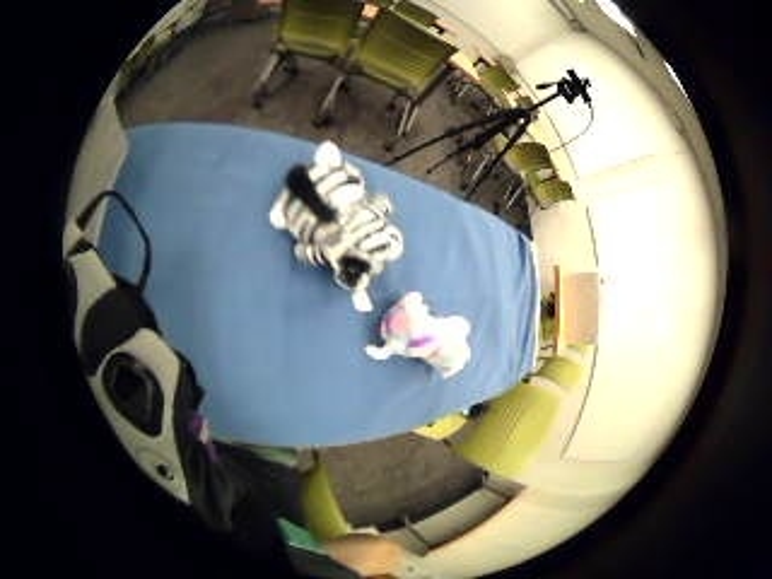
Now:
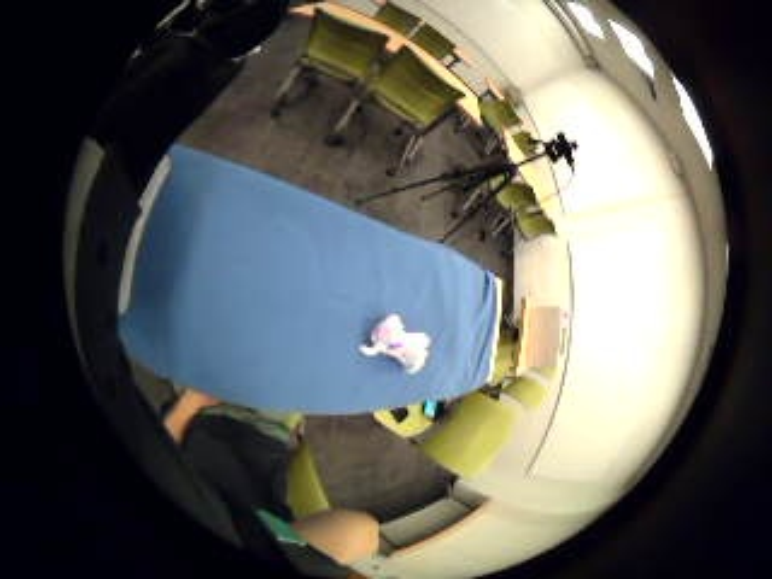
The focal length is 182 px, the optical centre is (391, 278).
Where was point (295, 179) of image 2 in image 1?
hidden
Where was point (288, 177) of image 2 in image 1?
hidden
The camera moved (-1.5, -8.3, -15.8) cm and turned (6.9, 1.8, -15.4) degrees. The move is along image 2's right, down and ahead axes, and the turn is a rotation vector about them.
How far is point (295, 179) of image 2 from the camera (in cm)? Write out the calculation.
Same point in image 1: hidden, so can't triangulate
Depth by eye ~ 96.5 cm
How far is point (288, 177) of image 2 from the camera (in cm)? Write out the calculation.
Same point in image 1: hidden, so can't triangulate
Depth by eye ~ 94.3 cm
